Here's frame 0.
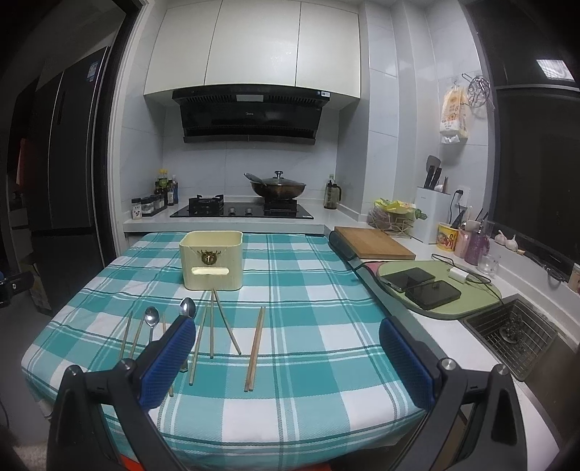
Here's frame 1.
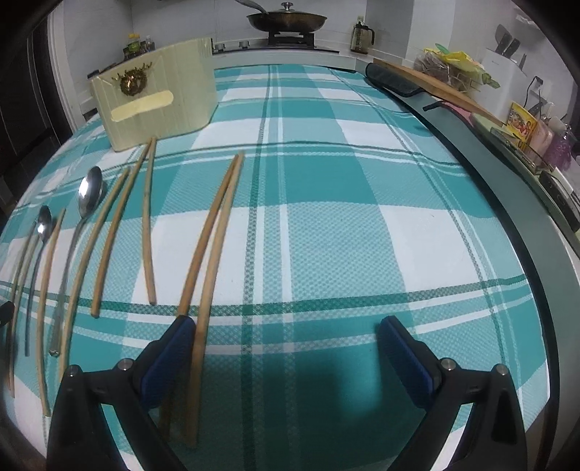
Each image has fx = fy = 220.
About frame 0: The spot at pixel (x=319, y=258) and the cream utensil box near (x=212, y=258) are 40 cm apart.
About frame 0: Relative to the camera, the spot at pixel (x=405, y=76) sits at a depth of 79 cm.
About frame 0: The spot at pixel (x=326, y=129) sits 139 cm from the camera.
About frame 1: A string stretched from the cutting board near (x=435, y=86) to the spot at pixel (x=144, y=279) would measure 46 cm.
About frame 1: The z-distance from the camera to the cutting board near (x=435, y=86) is 23 cm.
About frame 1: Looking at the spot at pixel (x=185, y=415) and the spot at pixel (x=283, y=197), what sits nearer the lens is the spot at pixel (x=185, y=415).
